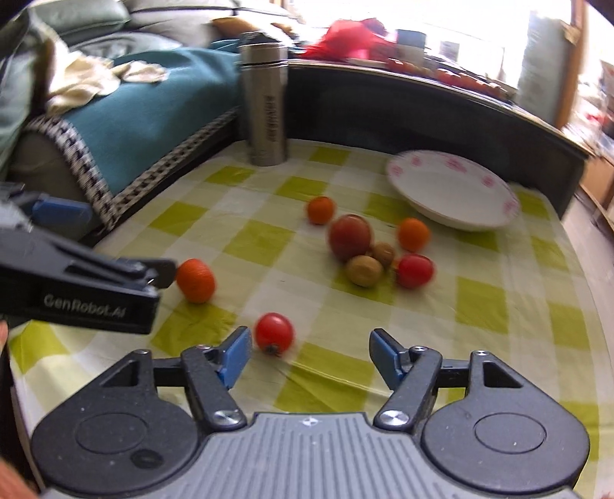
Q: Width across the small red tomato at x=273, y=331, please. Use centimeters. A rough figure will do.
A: The small red tomato at x=273, y=331: about 3 centimeters.
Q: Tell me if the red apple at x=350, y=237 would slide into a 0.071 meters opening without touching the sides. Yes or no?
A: Yes.
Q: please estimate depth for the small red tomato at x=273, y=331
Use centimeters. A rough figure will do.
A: 19 centimeters or so.
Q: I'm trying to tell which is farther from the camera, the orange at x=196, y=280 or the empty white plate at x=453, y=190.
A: The empty white plate, I'd say.
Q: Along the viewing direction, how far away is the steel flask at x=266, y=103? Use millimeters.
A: Around 340 millimeters.
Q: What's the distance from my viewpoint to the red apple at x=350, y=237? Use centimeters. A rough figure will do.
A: Maybe 25 centimeters.
